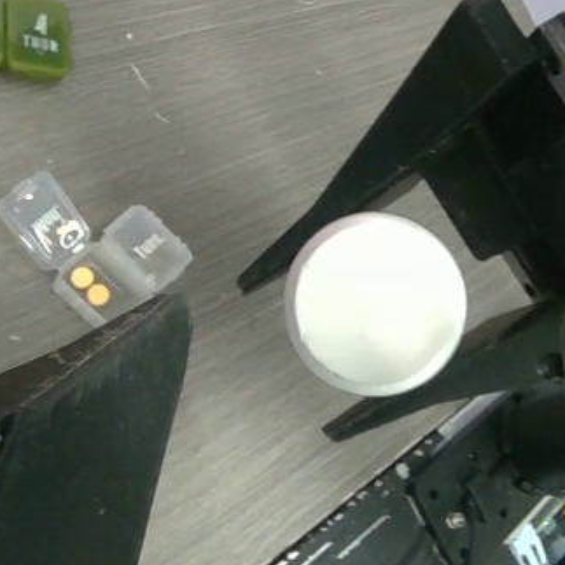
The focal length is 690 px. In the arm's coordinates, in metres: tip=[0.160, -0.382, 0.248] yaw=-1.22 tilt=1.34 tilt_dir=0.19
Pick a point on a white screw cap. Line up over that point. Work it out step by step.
White screw cap: pixel (376, 303)
Going straight down, the gripper lands at: (331, 332)
Offset right in the image ~ 0.009 m
Offset up in the image ~ 0.007 m
Image right, in the arm's axes = (cos(yaw), sin(yaw)) = (cos(-1.22), sin(-1.22)) = (0.344, -0.939)
Image up, in the arm's axes = (-sin(yaw), cos(yaw)) = (0.939, 0.344)
Move = offset right * image right + offset up * image up = 0.009 * (0.344, -0.939) + 0.007 * (0.939, 0.344) = (0.010, -0.006) m
Target = tip + move = (0.160, -0.382) + (0.010, -0.006) = (0.170, -0.388) m
Distance to move = sqrt(0.010**2 + (-0.006)**2) = 0.012 m
Already lined up (within 0.02 m)? 0.012 < 0.02, so yes
